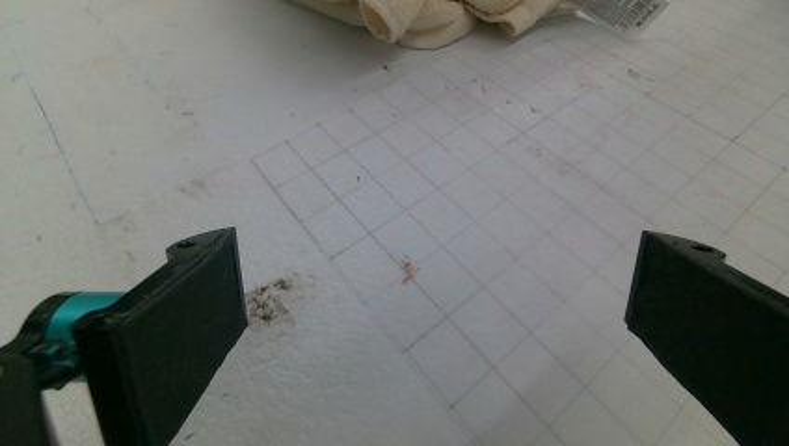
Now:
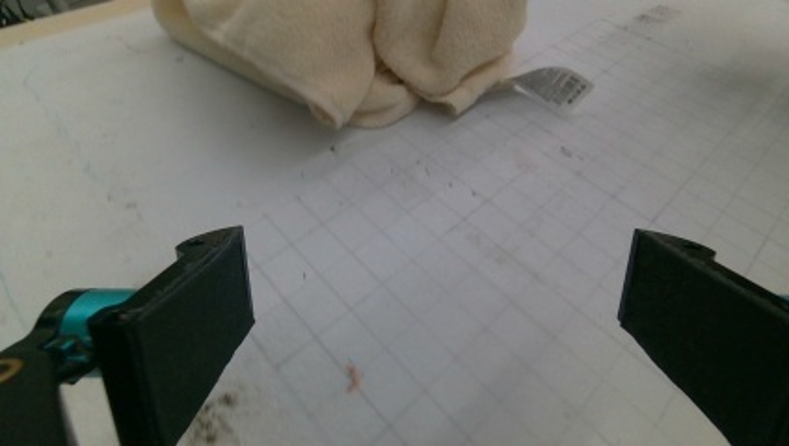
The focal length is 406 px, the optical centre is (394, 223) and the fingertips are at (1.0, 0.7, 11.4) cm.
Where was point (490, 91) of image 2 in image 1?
[549, 17]
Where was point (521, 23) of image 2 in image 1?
out of view
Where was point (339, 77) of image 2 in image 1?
out of view
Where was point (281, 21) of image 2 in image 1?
out of view
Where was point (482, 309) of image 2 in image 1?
[544, 215]
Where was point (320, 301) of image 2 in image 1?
[375, 202]
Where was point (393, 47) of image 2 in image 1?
out of view
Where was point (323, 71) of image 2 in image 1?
out of view
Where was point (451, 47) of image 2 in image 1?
out of view
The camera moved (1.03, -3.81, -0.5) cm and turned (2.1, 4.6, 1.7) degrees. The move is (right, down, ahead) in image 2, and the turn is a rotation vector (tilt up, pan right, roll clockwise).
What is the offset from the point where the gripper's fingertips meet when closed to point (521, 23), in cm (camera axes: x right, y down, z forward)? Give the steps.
In image 1: out of view, so can't triangulate
Estimated depth ≈ 25.8 cm
Right of the camera ≈ 8.2 cm
Down from the camera ≈ -12.9 cm
Offset = (right, down, depth) - fingertips = (8.2, -12.9, 25.8) - (1.0, 0.7, 11.4) = (7.2, -13.6, 14.4) cm
Is that point where the fingertips would close? no
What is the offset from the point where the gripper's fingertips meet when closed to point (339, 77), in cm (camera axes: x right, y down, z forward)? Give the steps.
In image 1: out of view, so can't triangulate
Estimated depth ≈ 22.9 cm
Right of the camera = (x - centre x) * depth / focal length = (339 - 394) * 22.9 / 406 = -3.1 cm
Down from the camera = (y - centre y) * depth / focal length = (77 - 223) * 22.9 / 406 = -8.2 cm
Offset = (right, down, depth) - fingertips = (-3.1, -8.2, 22.9) - (1.0, 0.7, 11.4) = (-4.1, -8.9, 11.5) cm
Is that point where the fingertips would close? no
